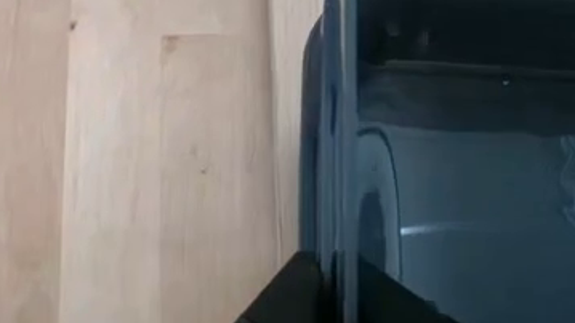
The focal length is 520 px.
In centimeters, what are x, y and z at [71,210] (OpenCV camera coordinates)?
(-10.2, 2.3, 24.1)

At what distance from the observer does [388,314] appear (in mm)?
75

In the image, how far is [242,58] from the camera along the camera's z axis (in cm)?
26.6

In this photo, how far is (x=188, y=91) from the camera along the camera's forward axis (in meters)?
0.259

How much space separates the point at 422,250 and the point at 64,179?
166 mm

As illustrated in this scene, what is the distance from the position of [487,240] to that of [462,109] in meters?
0.054

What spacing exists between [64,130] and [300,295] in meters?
0.205

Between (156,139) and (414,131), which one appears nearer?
(414,131)

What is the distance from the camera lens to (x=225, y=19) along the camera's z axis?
0.887ft

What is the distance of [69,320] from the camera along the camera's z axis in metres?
0.229

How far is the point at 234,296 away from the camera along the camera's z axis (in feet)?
0.779

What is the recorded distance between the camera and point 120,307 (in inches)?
9.15

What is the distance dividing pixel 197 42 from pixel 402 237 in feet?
0.468

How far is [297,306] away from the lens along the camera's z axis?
77mm

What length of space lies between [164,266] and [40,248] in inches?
2.29

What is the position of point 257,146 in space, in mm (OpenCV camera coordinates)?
(-15, -7, 255)

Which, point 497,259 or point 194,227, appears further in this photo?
point 194,227

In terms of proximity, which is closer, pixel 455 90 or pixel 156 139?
pixel 455 90

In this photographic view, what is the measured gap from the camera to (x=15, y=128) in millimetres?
249

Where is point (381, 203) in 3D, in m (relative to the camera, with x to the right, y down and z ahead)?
(0.037, 0.017, 0.206)
